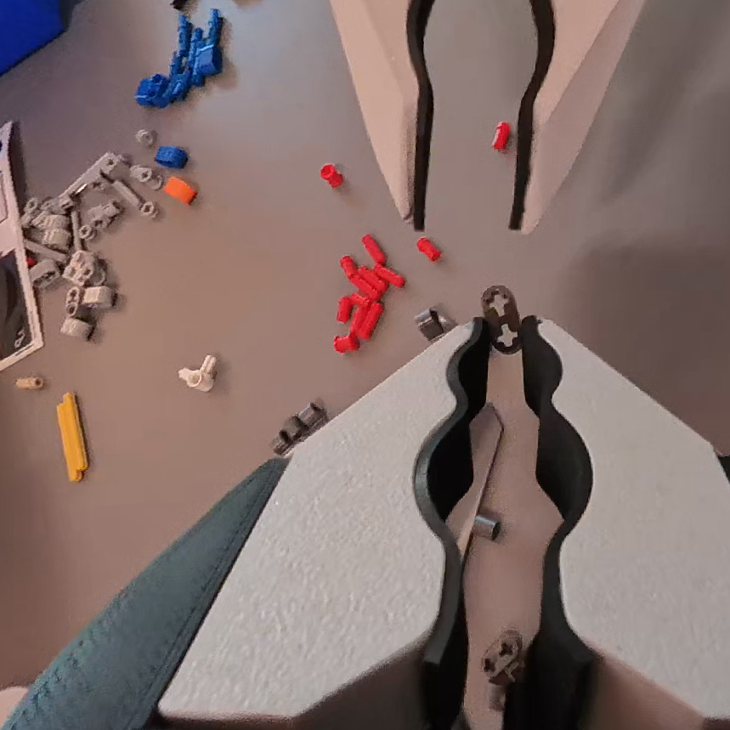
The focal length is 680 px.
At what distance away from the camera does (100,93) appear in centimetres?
42.1

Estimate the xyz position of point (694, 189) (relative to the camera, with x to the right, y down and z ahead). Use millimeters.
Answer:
(124, -65, 236)

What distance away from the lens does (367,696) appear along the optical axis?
0.217ft

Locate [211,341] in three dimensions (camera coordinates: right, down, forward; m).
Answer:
(-0.062, -0.010, 0.329)

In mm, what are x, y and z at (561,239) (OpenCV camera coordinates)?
(79, -49, 258)

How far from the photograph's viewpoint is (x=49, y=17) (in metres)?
0.44

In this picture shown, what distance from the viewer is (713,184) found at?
0.23m

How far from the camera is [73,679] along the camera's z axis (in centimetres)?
7.3

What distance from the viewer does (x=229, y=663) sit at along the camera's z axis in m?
0.07

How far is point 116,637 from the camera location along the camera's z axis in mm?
76

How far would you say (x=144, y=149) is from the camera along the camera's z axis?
0.39 m

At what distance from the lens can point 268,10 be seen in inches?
14.86
